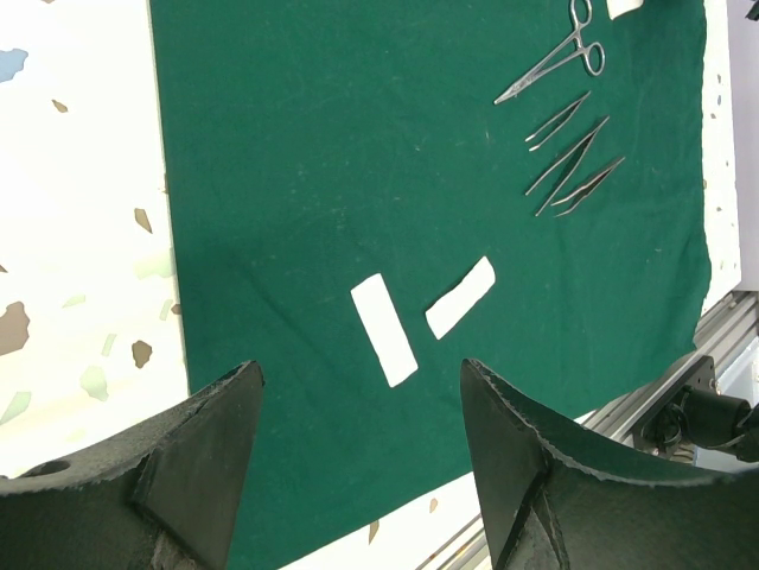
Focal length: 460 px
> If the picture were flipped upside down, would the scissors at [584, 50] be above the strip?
No
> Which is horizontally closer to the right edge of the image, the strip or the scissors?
The scissors
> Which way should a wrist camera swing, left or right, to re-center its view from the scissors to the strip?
Left
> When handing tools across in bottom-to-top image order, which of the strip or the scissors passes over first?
The strip
